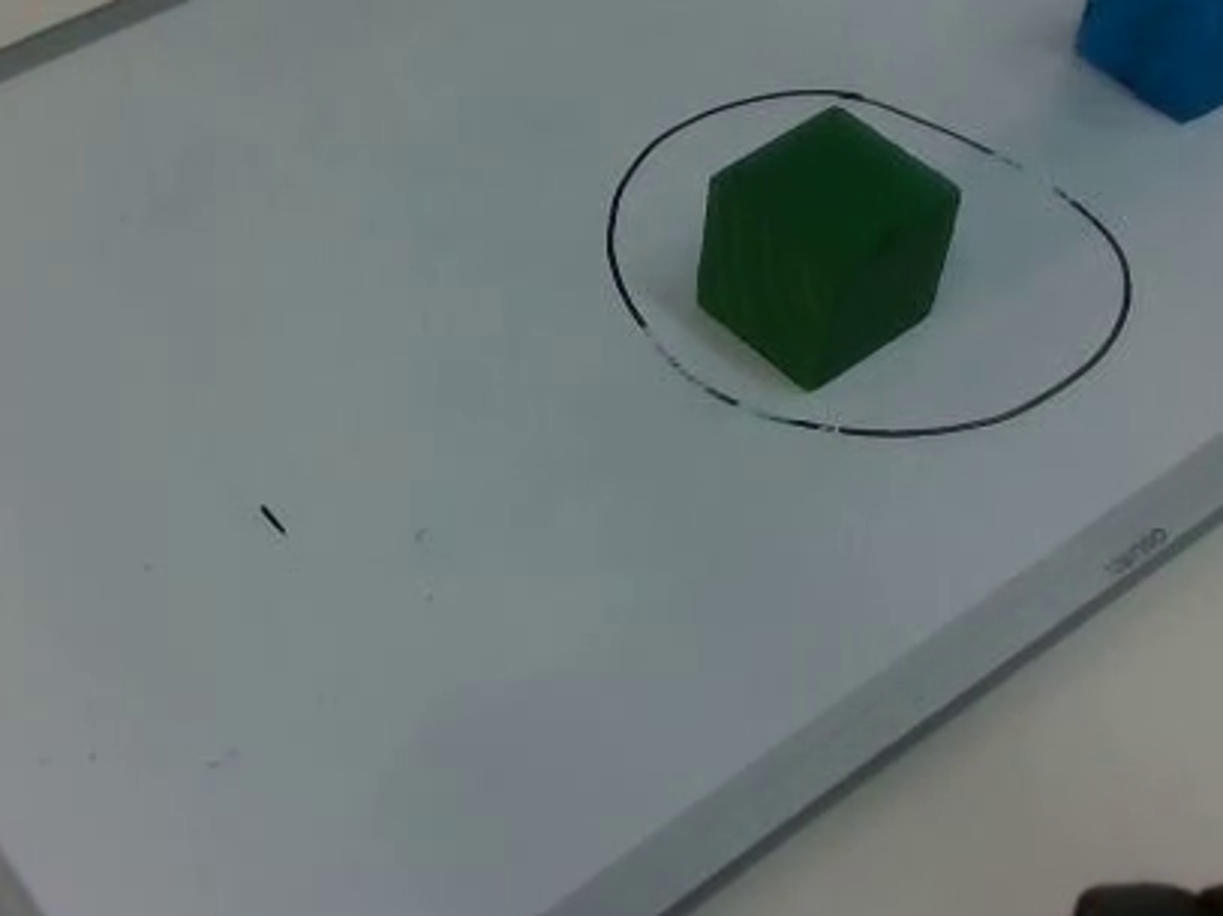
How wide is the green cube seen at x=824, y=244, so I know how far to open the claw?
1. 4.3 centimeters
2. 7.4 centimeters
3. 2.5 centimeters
2
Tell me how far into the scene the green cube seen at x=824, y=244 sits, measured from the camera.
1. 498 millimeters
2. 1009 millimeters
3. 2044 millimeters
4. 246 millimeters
1
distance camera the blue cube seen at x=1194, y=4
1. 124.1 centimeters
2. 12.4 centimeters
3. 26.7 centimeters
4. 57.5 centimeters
4
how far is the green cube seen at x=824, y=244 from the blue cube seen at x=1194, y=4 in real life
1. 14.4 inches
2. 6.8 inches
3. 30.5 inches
2
